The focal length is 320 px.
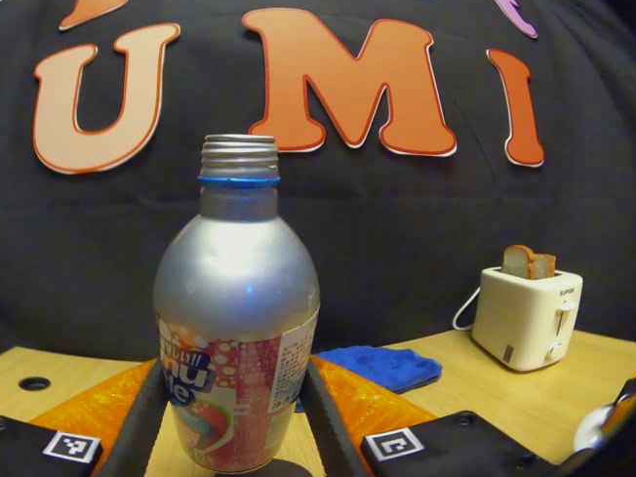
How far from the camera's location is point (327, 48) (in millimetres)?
431

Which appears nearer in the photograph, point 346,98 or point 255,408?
point 255,408

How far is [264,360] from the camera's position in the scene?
0.094m

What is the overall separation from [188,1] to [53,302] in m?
0.674

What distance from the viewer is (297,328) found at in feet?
0.325

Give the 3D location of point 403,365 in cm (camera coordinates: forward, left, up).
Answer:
(38.6, -12.8, -19.1)

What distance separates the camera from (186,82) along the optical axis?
0.386m

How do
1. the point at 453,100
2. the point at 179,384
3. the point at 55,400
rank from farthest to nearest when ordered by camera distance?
the point at 453,100 → the point at 55,400 → the point at 179,384

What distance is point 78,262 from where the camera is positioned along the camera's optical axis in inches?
14.24

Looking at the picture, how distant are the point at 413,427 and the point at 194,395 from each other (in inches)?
3.11

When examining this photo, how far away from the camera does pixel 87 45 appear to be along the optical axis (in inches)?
13.73

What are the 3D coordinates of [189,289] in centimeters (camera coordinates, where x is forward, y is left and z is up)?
(8.7, 3.8, -1.8)

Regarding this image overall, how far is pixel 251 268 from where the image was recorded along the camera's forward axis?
9.1cm

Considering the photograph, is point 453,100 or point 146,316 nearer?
point 146,316

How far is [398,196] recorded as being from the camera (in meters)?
0.489

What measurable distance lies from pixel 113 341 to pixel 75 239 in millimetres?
200

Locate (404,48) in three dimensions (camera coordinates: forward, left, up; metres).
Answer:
(0.472, -0.195, 0.389)

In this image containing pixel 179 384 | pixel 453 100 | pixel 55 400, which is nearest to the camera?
pixel 179 384

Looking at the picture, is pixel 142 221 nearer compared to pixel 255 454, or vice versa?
pixel 255 454

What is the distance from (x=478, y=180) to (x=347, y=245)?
317 mm

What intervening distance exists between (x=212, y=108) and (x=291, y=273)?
0.399 meters

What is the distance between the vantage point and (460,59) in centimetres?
51.9

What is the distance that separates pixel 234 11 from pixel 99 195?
1.429 ft
